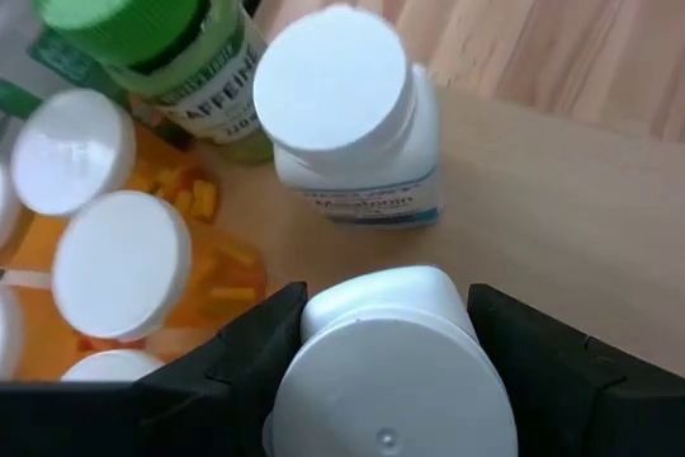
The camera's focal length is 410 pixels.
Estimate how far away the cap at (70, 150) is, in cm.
14.3
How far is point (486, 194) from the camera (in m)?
0.17
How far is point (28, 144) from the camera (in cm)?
14.0
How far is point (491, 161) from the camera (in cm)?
16.7
